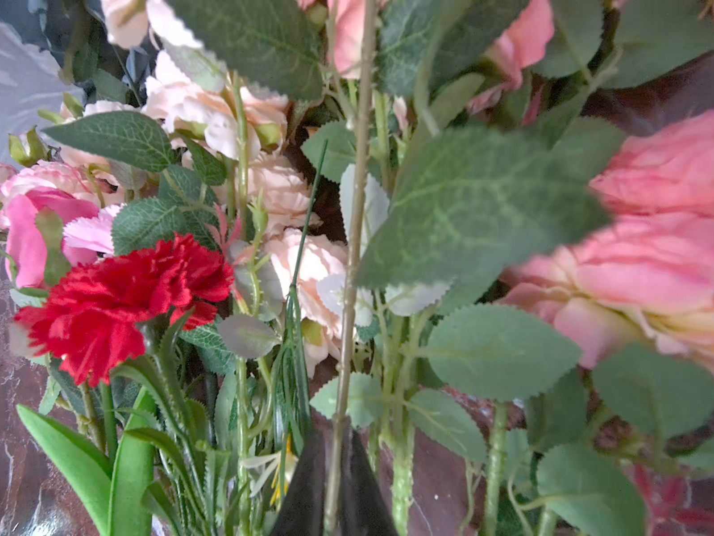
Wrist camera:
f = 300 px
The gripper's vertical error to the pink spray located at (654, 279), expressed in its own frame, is 47 mm up.
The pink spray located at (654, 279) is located 105 mm from the end effector's fingertips.
